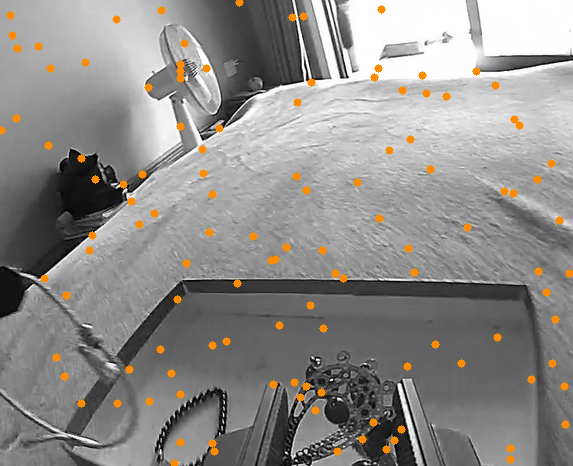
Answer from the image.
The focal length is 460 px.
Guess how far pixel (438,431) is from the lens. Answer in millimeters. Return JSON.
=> {"result_mm": 88}
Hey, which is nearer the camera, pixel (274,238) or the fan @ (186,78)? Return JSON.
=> {"result": "pixel (274,238)"}
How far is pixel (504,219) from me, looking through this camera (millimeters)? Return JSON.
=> {"result_mm": 421}
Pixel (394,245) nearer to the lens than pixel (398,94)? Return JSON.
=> {"result": true}
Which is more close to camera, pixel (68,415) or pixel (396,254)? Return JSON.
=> {"result": "pixel (68,415)"}
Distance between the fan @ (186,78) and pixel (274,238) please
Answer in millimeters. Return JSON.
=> {"result_mm": 1408}
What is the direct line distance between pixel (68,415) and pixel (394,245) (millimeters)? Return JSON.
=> {"result_mm": 337}
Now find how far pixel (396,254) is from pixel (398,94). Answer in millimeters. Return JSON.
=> {"result_mm": 540}
